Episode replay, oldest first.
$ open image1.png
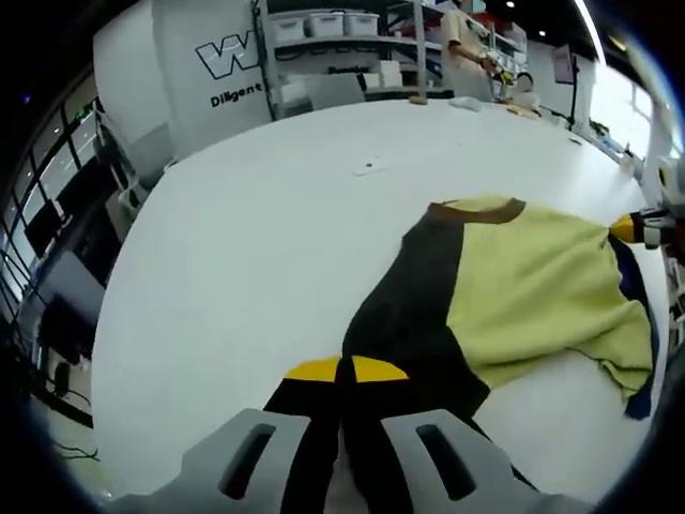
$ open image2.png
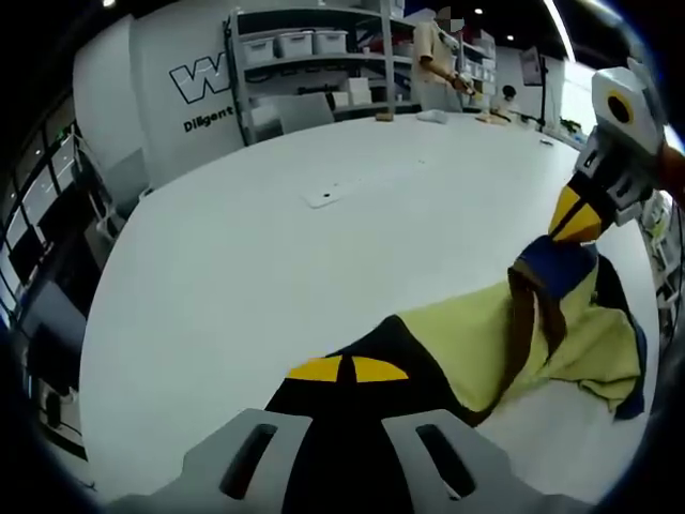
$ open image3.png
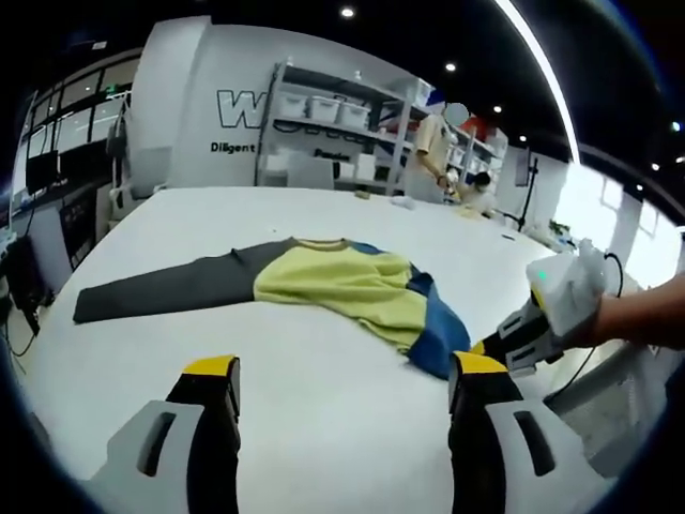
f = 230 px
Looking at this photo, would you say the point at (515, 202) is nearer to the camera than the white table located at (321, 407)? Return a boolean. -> false
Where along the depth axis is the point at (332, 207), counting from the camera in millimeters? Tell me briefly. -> Its depth is about 831 mm.
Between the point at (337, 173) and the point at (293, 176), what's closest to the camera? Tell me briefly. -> Pretty sure it's the point at (293, 176).
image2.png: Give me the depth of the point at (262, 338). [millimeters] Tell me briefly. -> Close to 168 mm.
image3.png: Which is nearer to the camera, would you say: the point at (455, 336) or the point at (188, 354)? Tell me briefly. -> The point at (188, 354) is nearer.
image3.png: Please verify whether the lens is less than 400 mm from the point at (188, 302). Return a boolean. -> true
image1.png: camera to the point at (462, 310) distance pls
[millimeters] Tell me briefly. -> Close to 140 mm.
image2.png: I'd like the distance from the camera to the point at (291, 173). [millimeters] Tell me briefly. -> It's roughly 424 mm from the lens.
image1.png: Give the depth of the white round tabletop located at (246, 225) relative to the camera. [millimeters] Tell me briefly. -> About 253 mm from the camera.
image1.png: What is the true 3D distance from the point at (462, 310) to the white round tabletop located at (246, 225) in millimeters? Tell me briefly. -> I get 242 mm.
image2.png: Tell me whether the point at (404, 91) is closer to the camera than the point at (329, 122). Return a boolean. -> false
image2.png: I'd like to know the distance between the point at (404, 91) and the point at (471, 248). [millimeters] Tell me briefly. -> Somewhere around 3280 mm.
